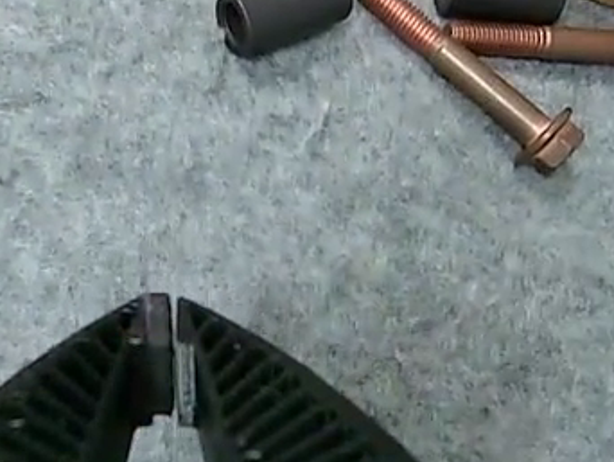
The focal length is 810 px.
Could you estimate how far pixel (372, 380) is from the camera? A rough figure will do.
Looks like 208 mm.
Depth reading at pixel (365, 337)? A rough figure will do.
I'd say 211 mm.
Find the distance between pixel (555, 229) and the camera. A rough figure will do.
It's about 235 mm away.
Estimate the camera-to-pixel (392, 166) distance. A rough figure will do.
Maybe 231 mm.
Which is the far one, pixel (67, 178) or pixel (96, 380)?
Pixel (67, 178) is further away.
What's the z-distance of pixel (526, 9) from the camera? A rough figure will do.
About 244 mm from the camera.
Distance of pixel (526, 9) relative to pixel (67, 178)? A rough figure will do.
roughly 140 mm
